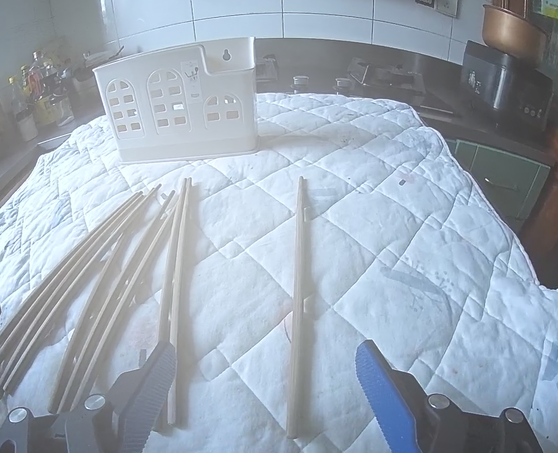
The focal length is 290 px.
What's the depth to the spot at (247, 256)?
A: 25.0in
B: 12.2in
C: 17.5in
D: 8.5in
D
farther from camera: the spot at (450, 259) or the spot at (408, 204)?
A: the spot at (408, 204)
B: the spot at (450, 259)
A
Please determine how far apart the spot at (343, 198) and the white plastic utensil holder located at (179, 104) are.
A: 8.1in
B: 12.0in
A
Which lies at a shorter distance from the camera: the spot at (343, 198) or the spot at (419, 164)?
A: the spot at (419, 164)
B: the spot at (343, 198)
B
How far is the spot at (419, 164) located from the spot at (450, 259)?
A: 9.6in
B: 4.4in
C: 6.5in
C
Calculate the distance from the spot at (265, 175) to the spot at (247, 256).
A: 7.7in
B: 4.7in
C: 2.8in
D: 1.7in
B
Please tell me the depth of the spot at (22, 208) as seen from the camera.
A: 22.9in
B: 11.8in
B
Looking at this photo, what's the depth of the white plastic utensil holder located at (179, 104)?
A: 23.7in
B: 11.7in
B
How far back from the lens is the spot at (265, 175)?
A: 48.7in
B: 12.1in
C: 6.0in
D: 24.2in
B
